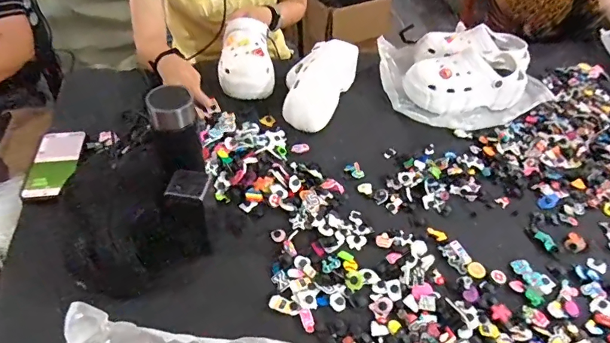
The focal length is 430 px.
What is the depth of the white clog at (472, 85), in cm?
89.9
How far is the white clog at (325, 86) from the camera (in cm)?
87.9
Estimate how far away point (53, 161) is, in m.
0.72
